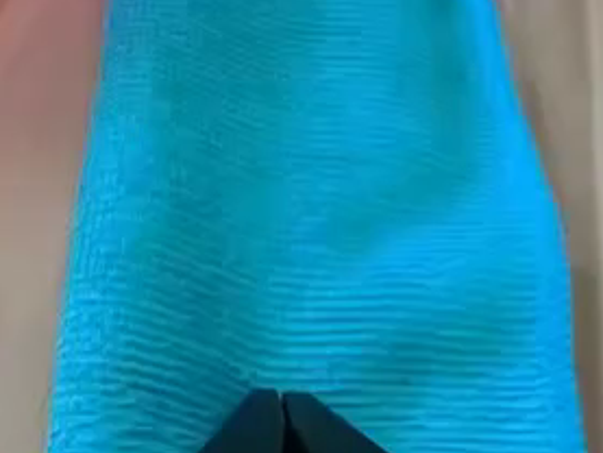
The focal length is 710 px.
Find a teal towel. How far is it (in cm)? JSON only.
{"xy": [321, 253], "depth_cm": 12.6}
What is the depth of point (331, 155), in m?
0.14
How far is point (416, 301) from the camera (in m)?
0.12
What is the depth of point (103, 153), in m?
0.13
